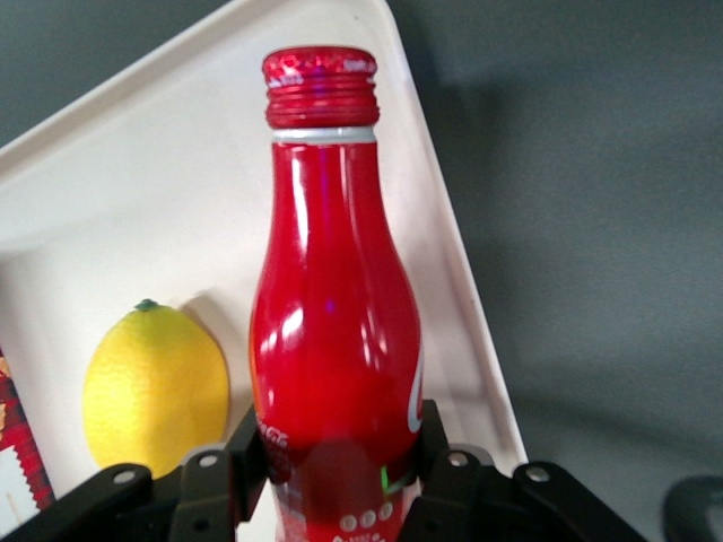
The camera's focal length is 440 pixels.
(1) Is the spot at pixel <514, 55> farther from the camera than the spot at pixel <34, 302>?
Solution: no
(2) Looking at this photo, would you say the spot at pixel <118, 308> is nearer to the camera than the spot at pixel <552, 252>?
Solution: no
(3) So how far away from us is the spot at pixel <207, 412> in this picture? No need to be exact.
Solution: 177 mm
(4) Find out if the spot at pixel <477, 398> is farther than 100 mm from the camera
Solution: yes
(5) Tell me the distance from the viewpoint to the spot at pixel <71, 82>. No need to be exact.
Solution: 207 mm
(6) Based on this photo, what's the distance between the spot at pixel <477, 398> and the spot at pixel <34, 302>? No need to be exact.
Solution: 243 mm
